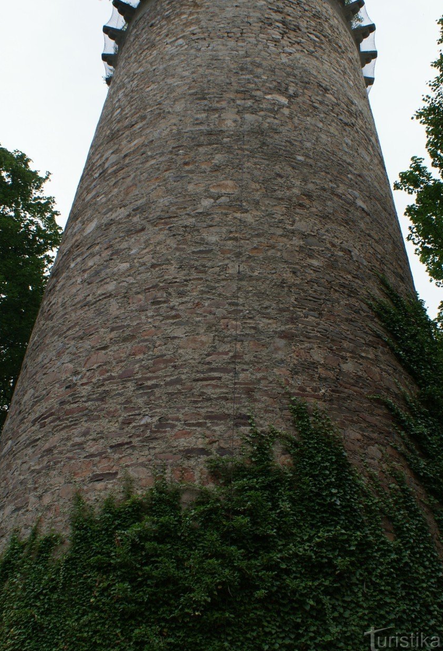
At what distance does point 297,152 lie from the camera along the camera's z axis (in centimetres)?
636

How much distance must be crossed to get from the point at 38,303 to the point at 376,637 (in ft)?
29.8

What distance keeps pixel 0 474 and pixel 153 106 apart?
168 inches

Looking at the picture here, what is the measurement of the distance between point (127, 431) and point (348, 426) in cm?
160

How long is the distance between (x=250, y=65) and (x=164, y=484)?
5042mm

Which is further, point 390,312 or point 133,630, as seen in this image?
point 390,312

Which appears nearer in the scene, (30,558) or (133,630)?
(133,630)

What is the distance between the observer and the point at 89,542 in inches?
160

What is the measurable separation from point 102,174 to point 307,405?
12.6 feet

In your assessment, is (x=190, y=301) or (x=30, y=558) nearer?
(x=30, y=558)

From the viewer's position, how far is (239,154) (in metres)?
6.11

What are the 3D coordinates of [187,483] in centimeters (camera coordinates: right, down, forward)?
(-22, 104, 414)

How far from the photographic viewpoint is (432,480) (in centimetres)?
464

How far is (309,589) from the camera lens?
369cm

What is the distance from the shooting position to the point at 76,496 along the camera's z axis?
4.35 m

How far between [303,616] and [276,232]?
3.14 metres

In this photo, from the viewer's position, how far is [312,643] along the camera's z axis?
3.49m

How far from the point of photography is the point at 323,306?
522cm

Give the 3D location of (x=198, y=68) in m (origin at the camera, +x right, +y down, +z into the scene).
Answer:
(-0.26, -2.95, 7.15)

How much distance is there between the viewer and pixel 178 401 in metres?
4.52

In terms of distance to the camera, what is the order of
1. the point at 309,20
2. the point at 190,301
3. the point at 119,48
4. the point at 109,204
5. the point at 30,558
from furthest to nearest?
the point at 119,48 → the point at 309,20 → the point at 109,204 → the point at 190,301 → the point at 30,558

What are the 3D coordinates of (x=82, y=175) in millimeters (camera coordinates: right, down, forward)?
(-1710, -1851, 7706)

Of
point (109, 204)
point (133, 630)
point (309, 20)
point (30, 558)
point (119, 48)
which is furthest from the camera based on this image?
point (119, 48)
